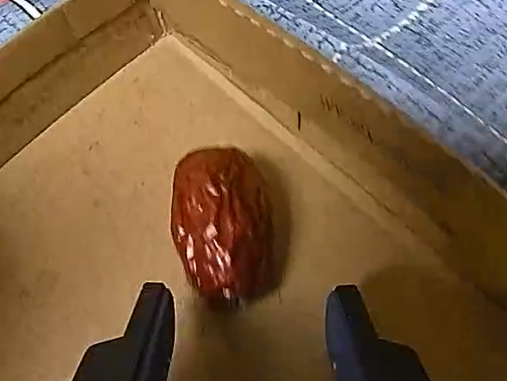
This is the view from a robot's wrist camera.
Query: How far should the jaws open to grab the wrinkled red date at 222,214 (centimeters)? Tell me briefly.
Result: The wrinkled red date at 222,214 is approximately 2.7cm in width.
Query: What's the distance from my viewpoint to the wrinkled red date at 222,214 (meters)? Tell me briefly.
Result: The camera sees the wrinkled red date at 222,214 at a depth of 0.132m.
